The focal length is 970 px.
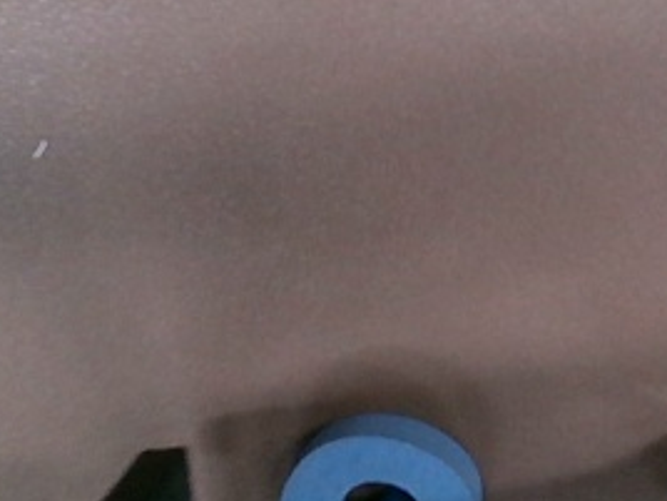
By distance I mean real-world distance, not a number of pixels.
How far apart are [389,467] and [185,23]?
0.075 meters

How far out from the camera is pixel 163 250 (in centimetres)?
16.0

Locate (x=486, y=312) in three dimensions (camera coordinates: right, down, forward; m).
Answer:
(0.024, 0.010, 0.152)

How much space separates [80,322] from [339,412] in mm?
44

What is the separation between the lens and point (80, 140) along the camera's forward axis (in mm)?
158

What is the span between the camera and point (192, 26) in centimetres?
14.9

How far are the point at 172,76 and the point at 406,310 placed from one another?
2.01 inches

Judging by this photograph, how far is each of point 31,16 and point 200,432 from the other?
0.234ft

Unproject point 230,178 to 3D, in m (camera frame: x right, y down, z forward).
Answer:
(-0.015, -0.011, 0.154)

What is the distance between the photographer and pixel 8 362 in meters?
0.172

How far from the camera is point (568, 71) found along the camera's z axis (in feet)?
0.452

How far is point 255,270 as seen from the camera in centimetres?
15.8

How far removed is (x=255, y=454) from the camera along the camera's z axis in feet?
0.548

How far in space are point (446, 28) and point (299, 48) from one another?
2.2cm

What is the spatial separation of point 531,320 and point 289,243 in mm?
40

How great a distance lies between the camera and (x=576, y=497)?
157mm

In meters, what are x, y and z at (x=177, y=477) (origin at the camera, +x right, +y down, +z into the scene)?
(-0.023, 0.034, 0.157)

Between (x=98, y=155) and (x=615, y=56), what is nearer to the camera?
(x=615, y=56)

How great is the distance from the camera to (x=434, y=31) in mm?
141
